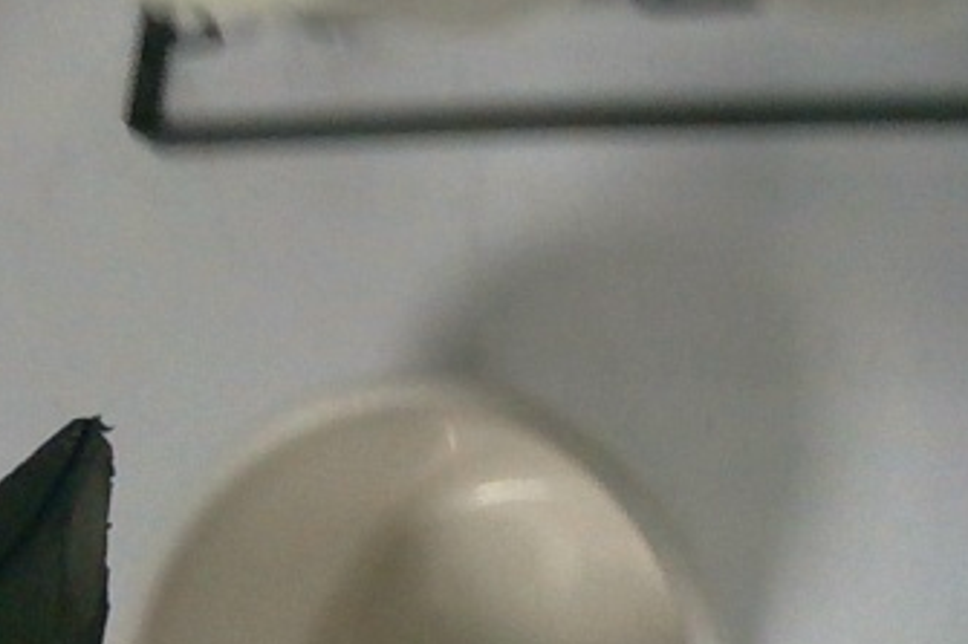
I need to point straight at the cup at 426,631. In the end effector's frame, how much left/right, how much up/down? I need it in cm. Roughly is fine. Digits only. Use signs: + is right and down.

(-1, 13)

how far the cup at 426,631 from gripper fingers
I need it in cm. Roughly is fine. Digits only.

15

